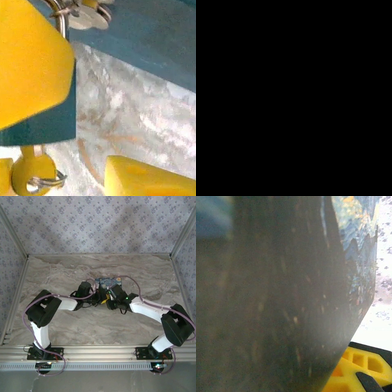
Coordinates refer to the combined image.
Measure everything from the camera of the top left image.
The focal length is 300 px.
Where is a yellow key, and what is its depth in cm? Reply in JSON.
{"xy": [29, 172], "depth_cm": 8.3}
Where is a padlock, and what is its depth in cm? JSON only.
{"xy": [42, 124], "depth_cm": 8.4}
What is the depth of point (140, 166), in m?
0.08
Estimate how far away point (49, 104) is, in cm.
7.8
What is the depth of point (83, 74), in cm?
15.6
